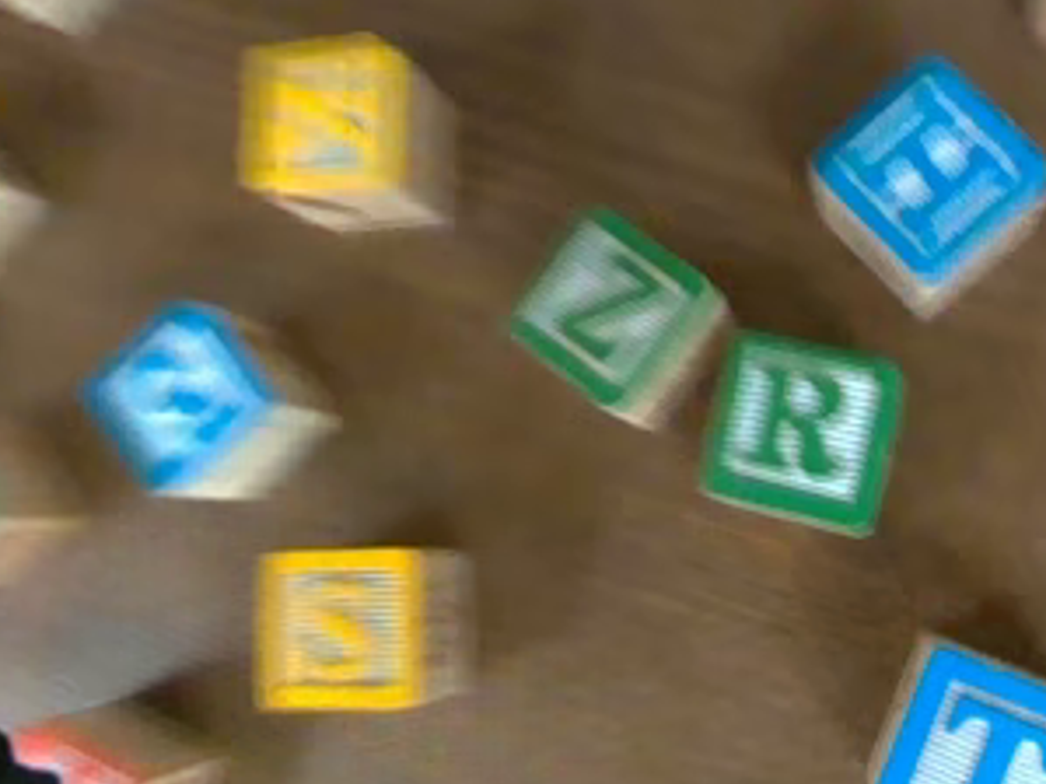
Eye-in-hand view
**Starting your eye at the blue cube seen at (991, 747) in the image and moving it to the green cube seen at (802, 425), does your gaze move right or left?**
left

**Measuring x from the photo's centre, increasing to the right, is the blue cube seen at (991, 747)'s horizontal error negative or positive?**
positive

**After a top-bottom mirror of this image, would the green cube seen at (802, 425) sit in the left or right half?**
right

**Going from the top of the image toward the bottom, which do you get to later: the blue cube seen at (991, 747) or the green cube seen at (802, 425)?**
the blue cube

